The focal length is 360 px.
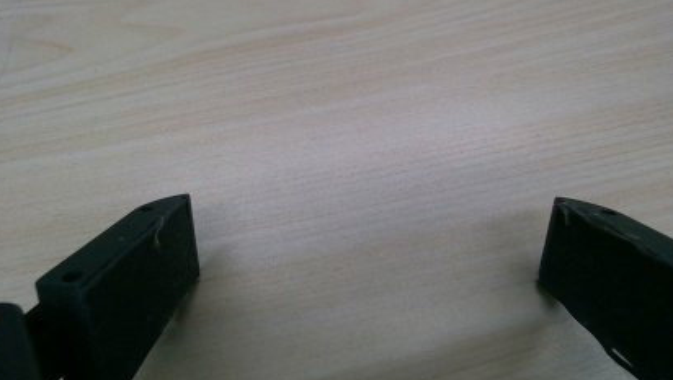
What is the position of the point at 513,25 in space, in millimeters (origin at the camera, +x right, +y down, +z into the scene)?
(71, -66, 141)

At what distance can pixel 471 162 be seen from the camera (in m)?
0.11

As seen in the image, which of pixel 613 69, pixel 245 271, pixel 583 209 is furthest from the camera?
pixel 613 69

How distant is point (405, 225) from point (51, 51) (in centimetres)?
15.0

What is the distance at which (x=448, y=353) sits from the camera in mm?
88

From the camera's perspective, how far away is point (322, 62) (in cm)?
13.2

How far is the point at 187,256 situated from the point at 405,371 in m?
0.06

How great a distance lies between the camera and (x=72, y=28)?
14.3 cm

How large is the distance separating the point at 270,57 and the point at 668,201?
0.453ft

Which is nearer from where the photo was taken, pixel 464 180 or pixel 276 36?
pixel 464 180

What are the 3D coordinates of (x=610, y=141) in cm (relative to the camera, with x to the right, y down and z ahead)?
(8.9, -1.6, 11.5)

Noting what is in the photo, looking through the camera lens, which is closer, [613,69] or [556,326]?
[556,326]

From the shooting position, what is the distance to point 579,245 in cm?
7.5

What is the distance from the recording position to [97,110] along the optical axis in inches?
4.84

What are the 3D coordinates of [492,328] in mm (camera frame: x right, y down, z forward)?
(40, 35, 89)

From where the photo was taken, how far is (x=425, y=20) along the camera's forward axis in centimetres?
14.3

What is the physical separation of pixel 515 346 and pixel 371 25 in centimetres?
12.2

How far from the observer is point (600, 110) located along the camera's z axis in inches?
4.75

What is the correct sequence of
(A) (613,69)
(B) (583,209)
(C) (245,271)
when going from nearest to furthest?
(B) (583,209) < (C) (245,271) < (A) (613,69)

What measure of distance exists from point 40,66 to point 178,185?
0.268 feet

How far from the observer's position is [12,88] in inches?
5.05

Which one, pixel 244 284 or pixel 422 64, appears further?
pixel 422 64
